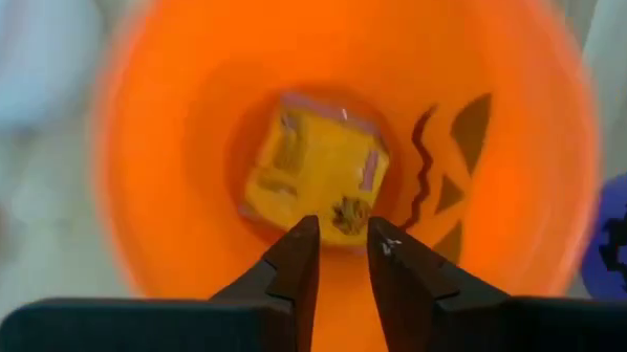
Along the viewing direction, how far away is point (557,83) (meters)? Answer: 0.106
What's the range from the camera to point (310,261) (meters)? Answer: 0.074
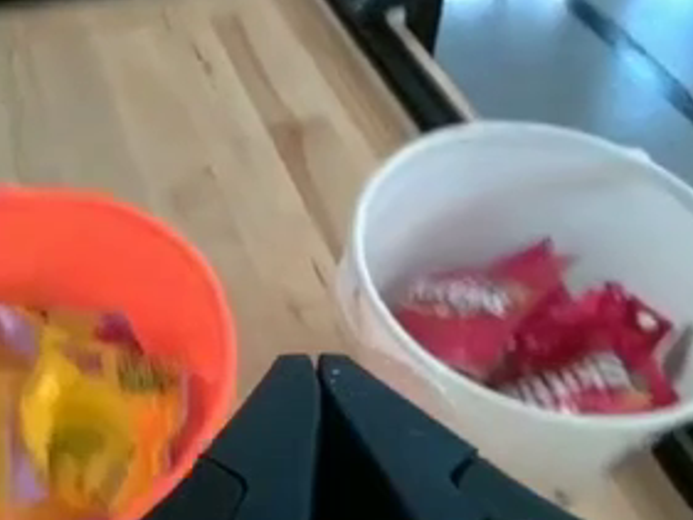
Along the viewing direction, how far away is point (198,373) (meters)? Answer: 0.301
What's the range from the camera to point (506,119) (meters)? Answer: 2.010
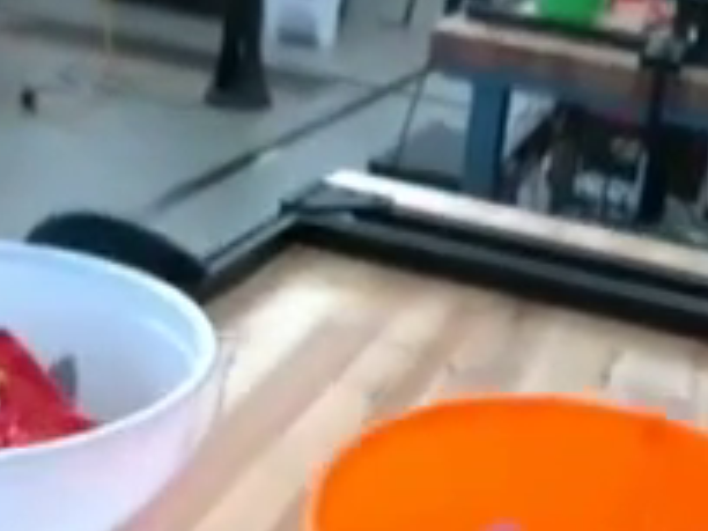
Along the viewing direction, how far away is point (185,404) (meters)? Answer: 0.324
What's the range from the camera to point (88,334) (meters)? Answer: 0.412
